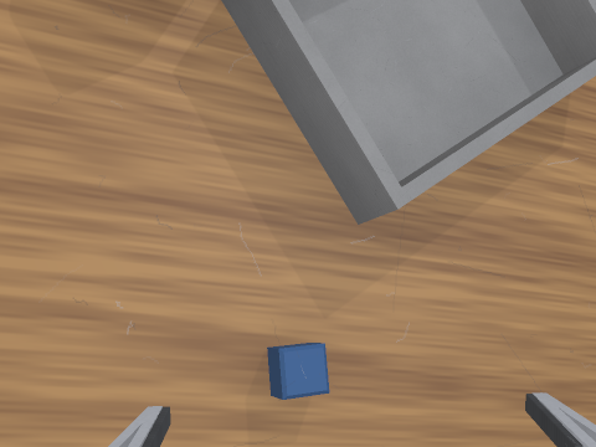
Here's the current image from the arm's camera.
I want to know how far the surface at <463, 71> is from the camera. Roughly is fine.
About 27 cm from the camera.
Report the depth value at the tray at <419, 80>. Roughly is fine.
Roughly 26 cm from the viewpoint.
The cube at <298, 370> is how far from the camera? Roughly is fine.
The depth is 21 cm.
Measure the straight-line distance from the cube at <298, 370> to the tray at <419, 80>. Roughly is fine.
Looks like 14 cm.
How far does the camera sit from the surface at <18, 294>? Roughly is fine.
20 cm or so.
